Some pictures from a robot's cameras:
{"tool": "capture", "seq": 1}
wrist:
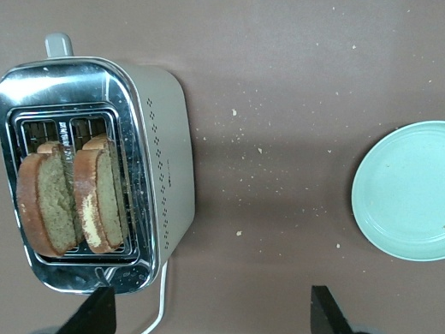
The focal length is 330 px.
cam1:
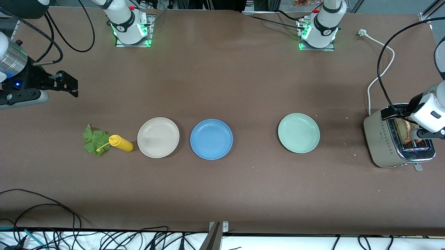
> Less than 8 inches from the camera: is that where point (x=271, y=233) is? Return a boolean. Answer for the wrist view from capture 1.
false
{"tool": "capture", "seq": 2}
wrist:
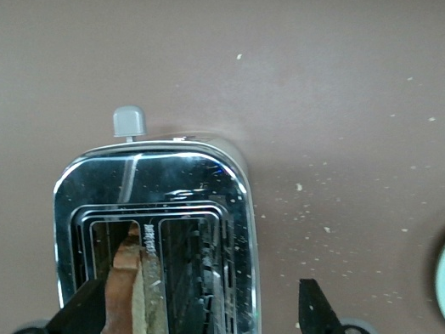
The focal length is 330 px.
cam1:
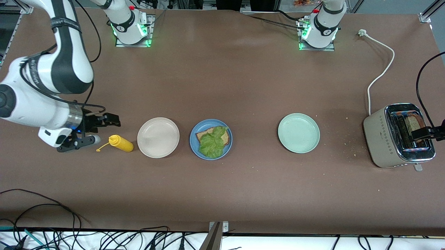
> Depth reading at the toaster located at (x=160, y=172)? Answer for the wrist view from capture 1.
Approximately 13.9 inches.
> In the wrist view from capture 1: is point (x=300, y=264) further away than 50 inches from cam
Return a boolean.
false
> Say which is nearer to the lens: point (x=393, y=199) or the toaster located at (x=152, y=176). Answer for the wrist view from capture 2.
It's the toaster located at (x=152, y=176).
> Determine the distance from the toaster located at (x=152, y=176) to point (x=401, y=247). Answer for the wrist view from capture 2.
About 13.7 inches, straight-line.
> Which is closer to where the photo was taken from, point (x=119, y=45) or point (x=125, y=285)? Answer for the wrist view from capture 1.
Point (x=125, y=285) is closer to the camera.
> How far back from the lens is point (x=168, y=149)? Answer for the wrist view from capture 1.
Point (x=168, y=149) sits about 15.0 inches away.
